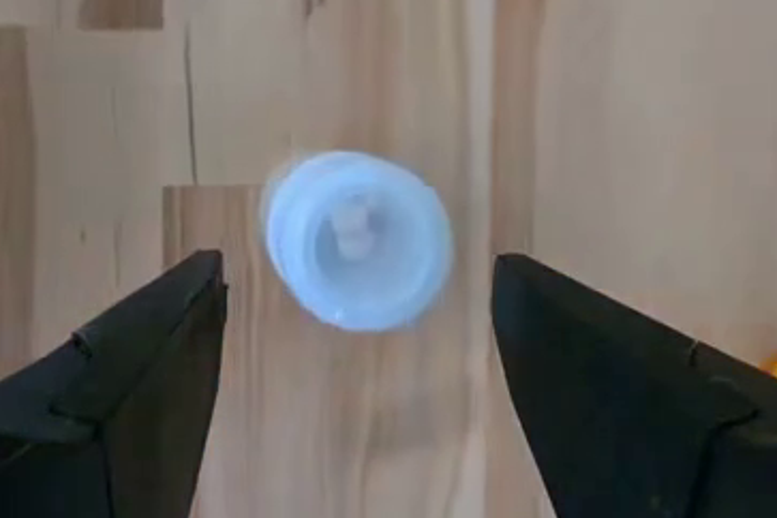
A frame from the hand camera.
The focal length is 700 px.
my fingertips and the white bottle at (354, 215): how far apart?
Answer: About 75 mm from the white bottle at (354, 215).
